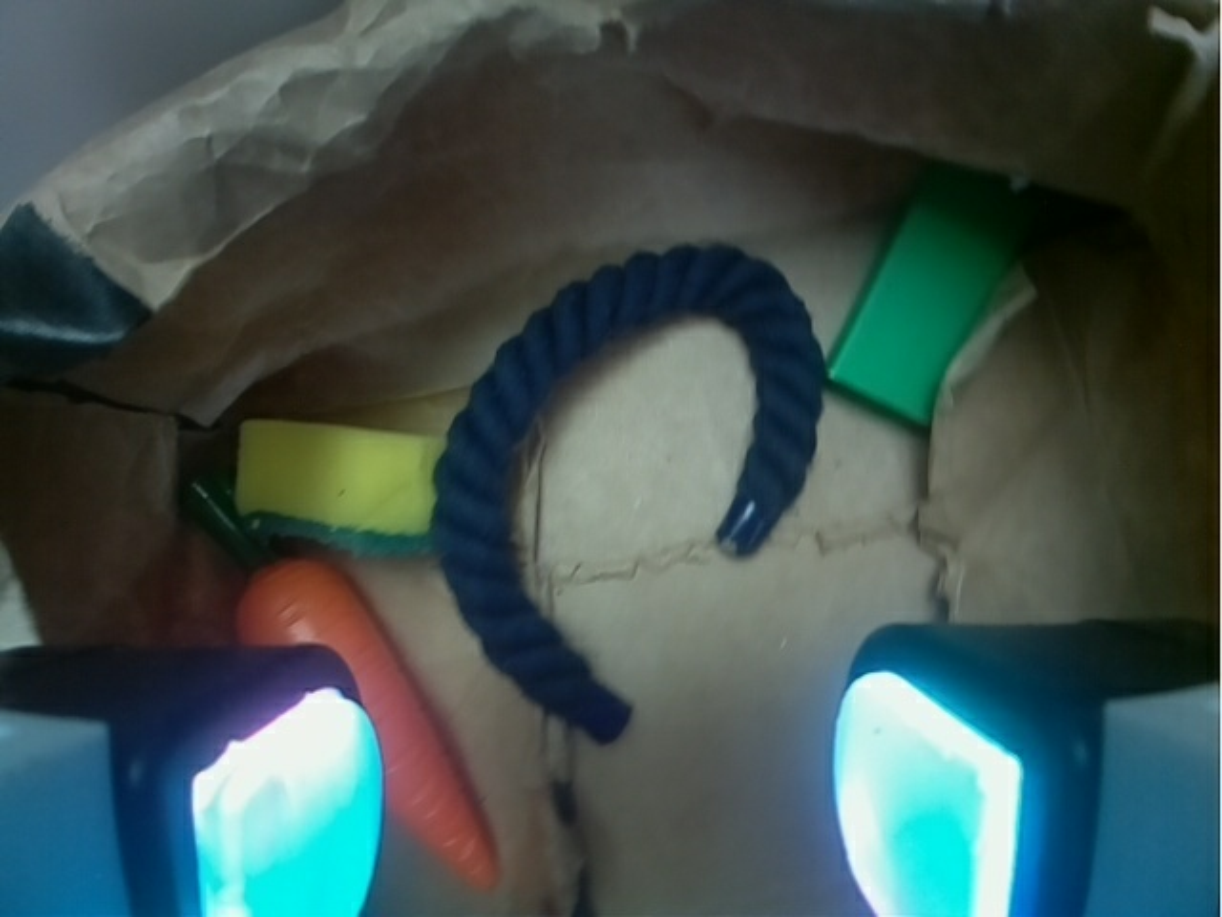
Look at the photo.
**Question:** If each object's y is its pixel distance from the top edge of the image, which is farther from zero, the yellow sponge near (335, 480) or the orange carrot near (413, 749)?
[A] the orange carrot [B] the yellow sponge
**Answer:** A

**Question:** To slide the green block near (927, 298) to the nearest side edge of the photo, which way should it move, left or right?
[A] left [B] right
**Answer:** B

**Question:** With col = int(2 * x / width), which index would the brown paper bag near (380, 117) get, column 1 or column 0?
[A] column 1 [B] column 0
**Answer:** B

**Question:** If the green block near (927, 298) started tipping sideways toward the yellow sponge near (335, 480), which side of the green block near (927, 298), right or left as the camera sees it, would need a brace?
[A] left [B] right
**Answer:** A

**Question:** Suppose a robot must pull the brown paper bag near (380, 117), not push it, so it ends up further off-centre in the image. Which side of the brown paper bag near (380, 117) should the gripper hold, left or right?
[A] left [B] right
**Answer:** A

**Question:** Treating the image as a 2D array with row 0 at the bottom, is the yellow sponge near (335, 480) in a higher-numbered row than the green block near (927, 298)?
[A] yes [B] no
**Answer:** B

